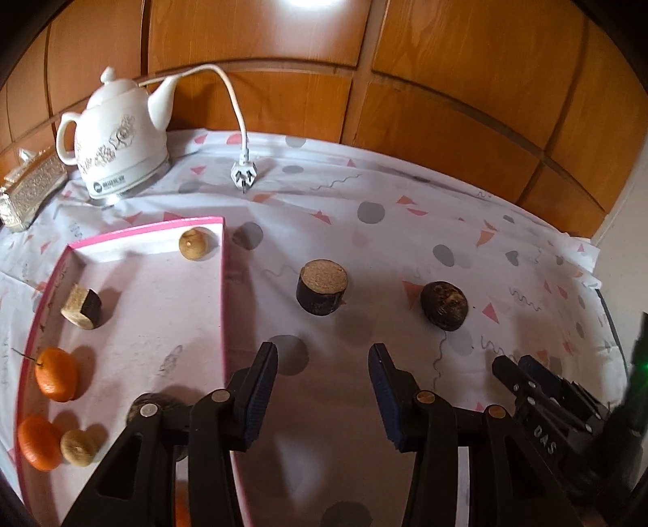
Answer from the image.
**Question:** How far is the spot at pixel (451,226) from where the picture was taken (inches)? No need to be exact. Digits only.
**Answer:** 11

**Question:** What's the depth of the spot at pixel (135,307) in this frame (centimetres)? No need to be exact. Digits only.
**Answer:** 16

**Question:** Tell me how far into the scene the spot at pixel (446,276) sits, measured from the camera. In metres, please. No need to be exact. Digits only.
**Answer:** 0.25

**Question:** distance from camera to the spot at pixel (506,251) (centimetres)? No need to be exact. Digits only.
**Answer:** 28

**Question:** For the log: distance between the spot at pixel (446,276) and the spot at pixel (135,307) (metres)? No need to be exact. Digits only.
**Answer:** 0.30

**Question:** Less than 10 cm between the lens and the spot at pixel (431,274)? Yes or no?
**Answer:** No

